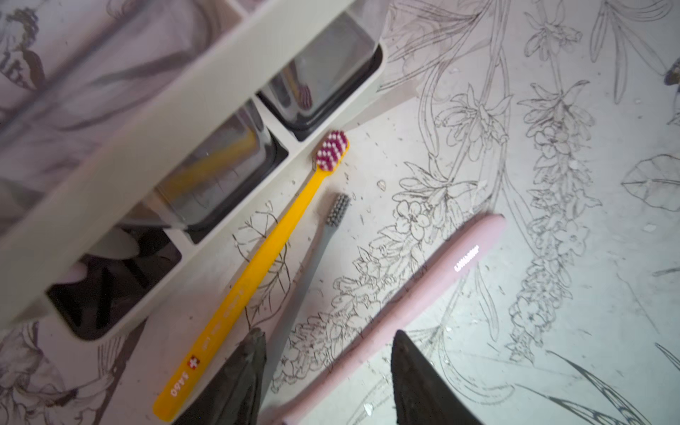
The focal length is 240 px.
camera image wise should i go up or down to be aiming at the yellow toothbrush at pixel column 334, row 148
Up
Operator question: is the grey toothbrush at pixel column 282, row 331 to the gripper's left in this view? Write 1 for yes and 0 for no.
1
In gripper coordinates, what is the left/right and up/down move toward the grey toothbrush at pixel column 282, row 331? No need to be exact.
27mm left and 34mm down
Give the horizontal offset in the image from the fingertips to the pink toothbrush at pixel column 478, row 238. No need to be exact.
88mm right
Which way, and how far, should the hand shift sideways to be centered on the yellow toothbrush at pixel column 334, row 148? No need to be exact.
3mm right
